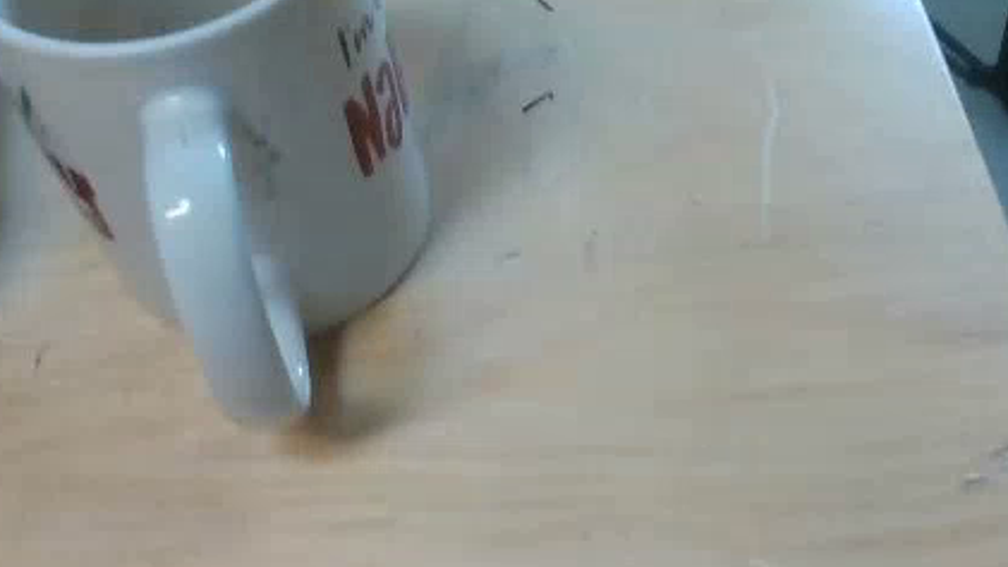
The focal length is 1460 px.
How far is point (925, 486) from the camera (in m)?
0.33
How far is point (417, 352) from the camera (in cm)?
35.3
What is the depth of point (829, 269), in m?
0.36
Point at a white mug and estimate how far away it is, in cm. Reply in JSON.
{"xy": [245, 49], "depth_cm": 28.2}
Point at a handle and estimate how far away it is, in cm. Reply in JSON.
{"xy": [235, 302], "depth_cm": 27.9}
